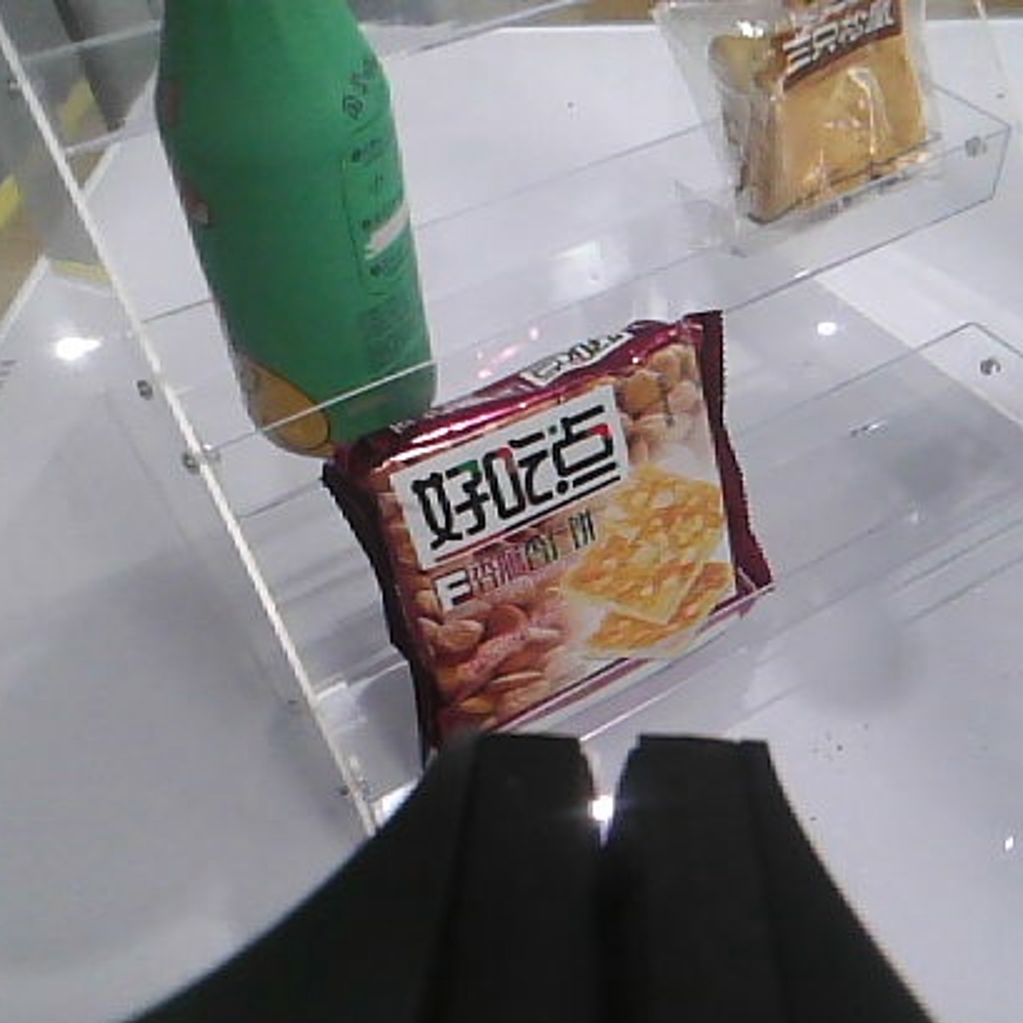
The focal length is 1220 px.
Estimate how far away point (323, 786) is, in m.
0.442
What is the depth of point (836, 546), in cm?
51.5
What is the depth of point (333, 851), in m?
0.424
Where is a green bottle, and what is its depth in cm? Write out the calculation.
Pixel: (276, 131)
Edge pixels: (192, 237), (405, 201)
Size in pixels = sqrt((405 - 192)^2 + (237 - 201)^2) = 216 px
Actual size: about 6.2 cm
Depth = focal length * actual size / size in pixels = 1220 * 6.2 / 216 = 35.0 cm
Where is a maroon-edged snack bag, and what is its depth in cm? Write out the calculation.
Pixel: (554, 531)
Edge pixels: (382, 598), (736, 464)
Size in pixels = sqrt((736 - 382)^2 + (598 - 464)^2) = 379 px
Actual size: about 13.6 cm
Depth = focal length * actual size / size in pixels = 1220 * 13.6 / 379 = 43.8 cm
